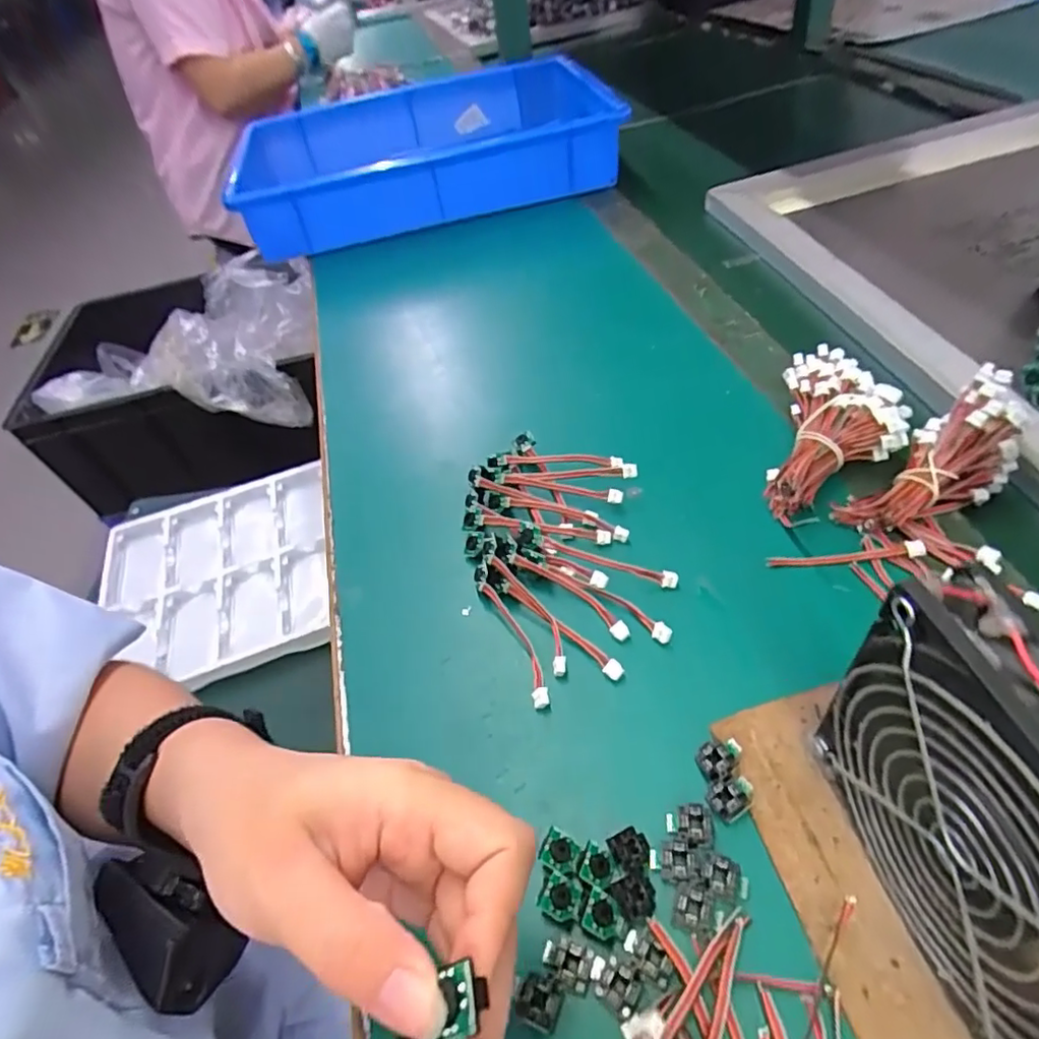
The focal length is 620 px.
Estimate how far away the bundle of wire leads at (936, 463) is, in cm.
33.6
